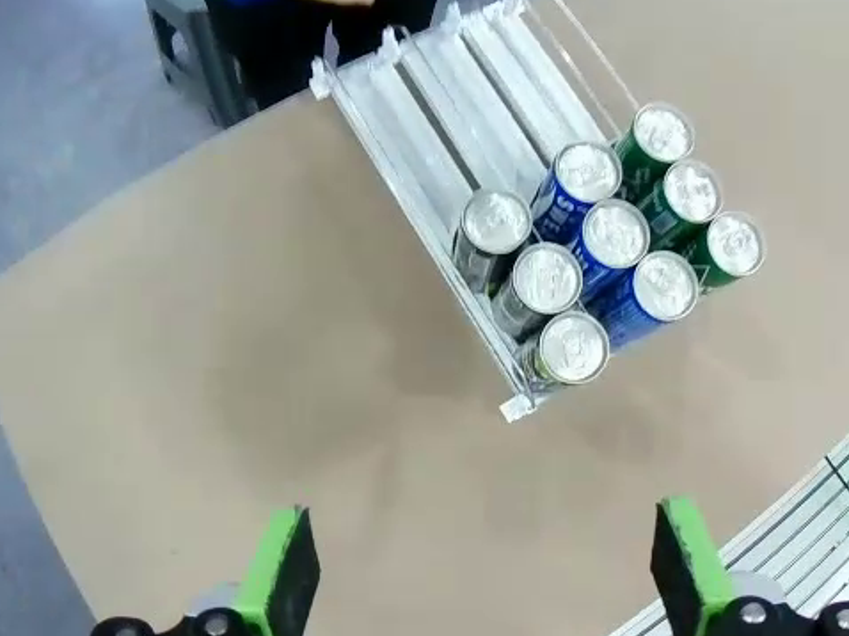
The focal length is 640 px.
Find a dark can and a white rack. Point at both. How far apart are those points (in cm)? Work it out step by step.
Dark can: pixel (583, 176), depth ≈ 46.3 cm
White rack: pixel (466, 105), depth ≈ 60.9 cm
Offset across the image ≈ 13.8 cm
Depth offset = 60.9 − 46.3 = 14.6 cm
Straight-line distance = √(offset across the image² + depth offset²) = √(13.8² + 14.6²) = 20.1 cm
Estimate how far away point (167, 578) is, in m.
0.489
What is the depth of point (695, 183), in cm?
47.5
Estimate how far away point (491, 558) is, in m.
0.536
